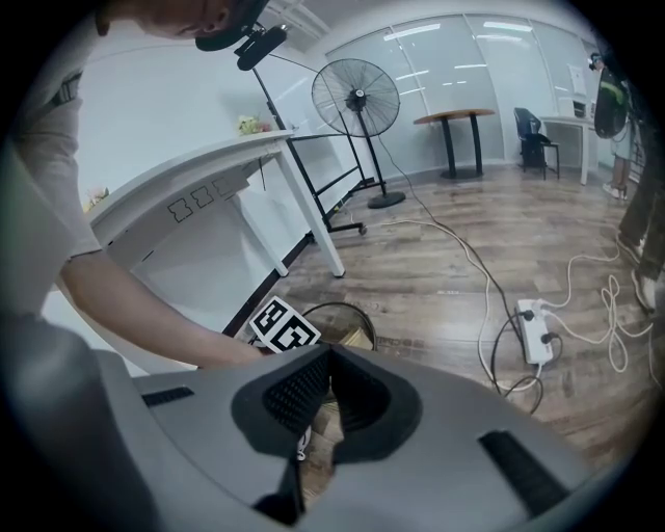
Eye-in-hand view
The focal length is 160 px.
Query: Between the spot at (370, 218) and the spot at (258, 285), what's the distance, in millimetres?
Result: 1086 millimetres
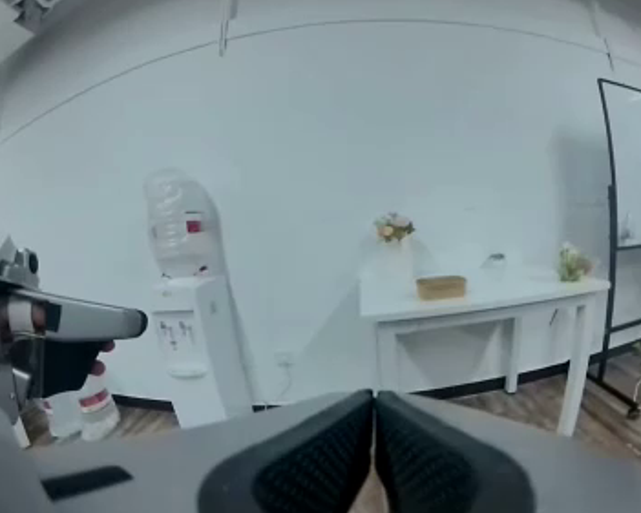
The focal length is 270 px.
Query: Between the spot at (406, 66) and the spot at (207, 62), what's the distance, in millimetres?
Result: 1097 millimetres
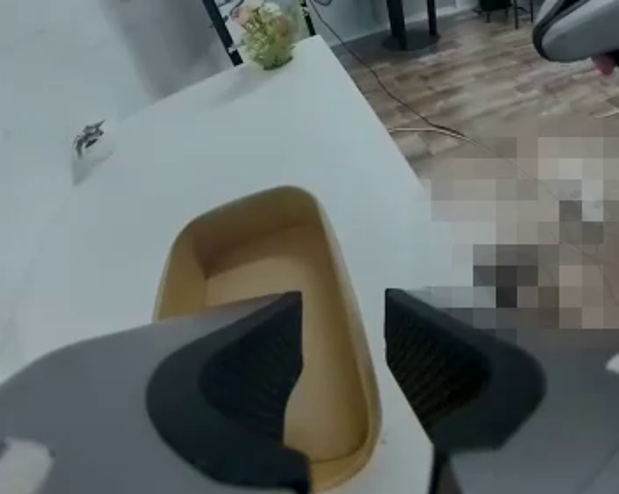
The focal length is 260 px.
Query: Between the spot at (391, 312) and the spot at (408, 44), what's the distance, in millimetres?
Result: 2627 millimetres
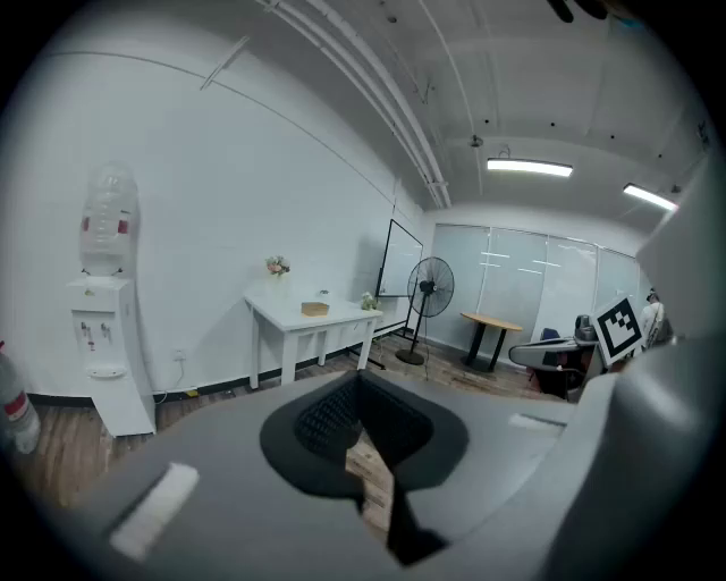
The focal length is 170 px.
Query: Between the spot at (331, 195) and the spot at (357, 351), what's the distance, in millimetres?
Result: 1946 millimetres
